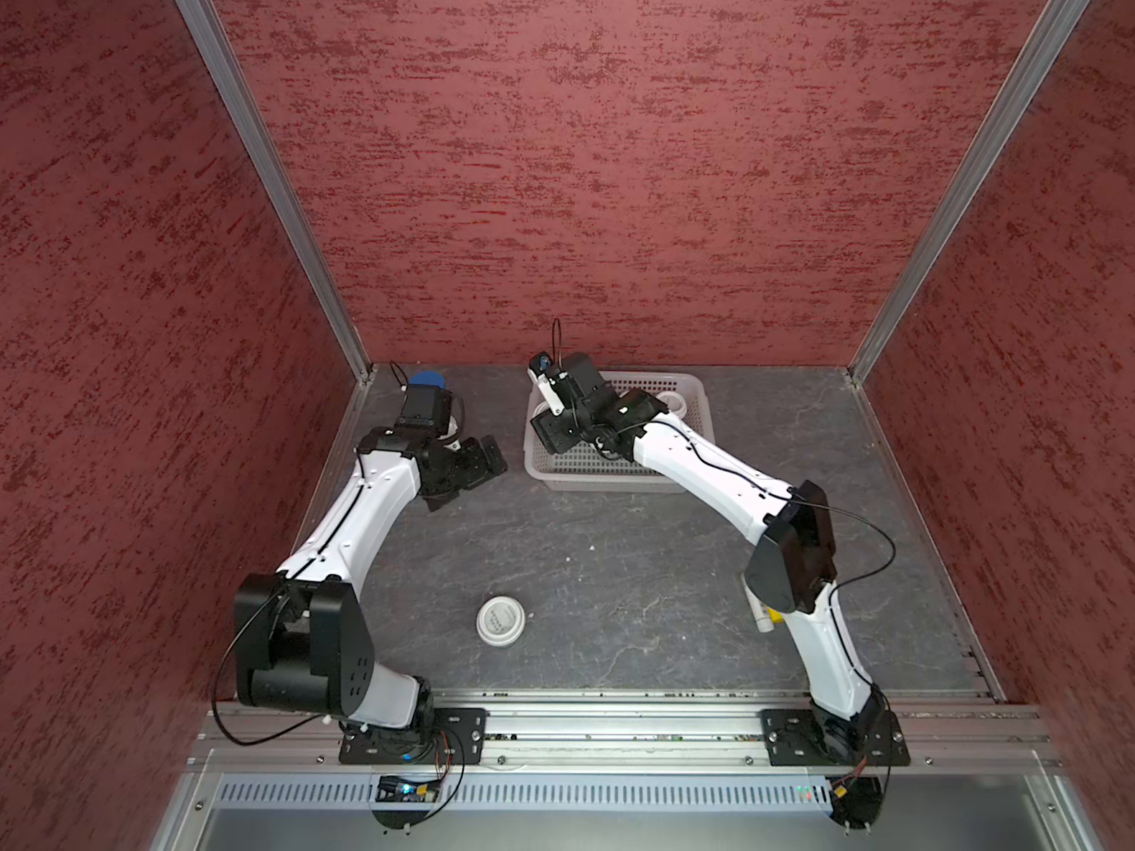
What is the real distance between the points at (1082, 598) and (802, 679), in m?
0.390
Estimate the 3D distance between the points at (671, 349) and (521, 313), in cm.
36.2
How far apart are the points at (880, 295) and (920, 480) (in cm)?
39.7
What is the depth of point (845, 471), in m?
1.061
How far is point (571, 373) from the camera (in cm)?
66.5
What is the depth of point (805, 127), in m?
0.851
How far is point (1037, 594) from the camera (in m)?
0.780
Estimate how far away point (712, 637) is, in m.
0.852
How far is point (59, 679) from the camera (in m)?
0.557
